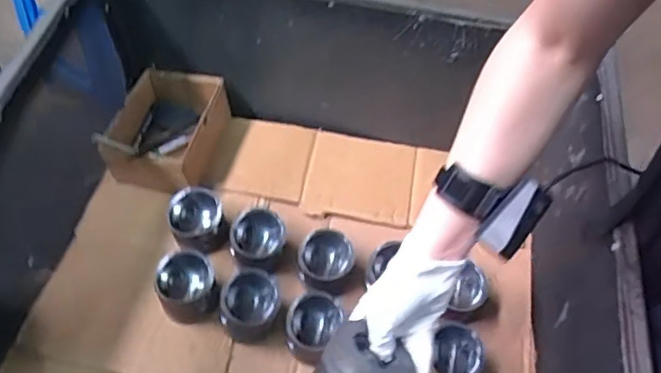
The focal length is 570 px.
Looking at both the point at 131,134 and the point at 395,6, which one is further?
the point at 131,134

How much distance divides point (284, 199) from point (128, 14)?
15.13 inches

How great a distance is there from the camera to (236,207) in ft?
3.18

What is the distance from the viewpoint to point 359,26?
0.85 metres

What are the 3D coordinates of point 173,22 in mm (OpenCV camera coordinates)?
(-249, -259, 907)

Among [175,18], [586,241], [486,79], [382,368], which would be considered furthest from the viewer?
[175,18]

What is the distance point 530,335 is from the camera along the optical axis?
0.87 meters

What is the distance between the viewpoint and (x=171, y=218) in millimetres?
896

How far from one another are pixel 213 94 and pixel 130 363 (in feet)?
1.48

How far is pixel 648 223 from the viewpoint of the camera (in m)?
0.61

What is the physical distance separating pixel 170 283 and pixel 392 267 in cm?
41.3

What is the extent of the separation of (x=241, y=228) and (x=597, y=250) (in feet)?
1.62

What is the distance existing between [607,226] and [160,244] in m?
0.66

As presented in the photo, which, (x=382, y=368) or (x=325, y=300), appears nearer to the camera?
(x=382, y=368)

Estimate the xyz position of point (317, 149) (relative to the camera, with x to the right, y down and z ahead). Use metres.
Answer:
(-0.023, -0.066, 1.023)

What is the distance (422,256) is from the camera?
20.80 inches

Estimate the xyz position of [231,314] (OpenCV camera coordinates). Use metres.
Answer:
(-0.140, 0.180, 0.807)

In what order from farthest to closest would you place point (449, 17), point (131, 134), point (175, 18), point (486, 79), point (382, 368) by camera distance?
1. point (131, 134)
2. point (175, 18)
3. point (449, 17)
4. point (382, 368)
5. point (486, 79)

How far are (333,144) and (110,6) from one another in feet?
1.40

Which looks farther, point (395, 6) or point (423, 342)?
point (395, 6)

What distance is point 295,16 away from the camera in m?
0.85

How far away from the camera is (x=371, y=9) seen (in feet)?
2.70

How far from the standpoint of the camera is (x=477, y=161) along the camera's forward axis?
49.6cm
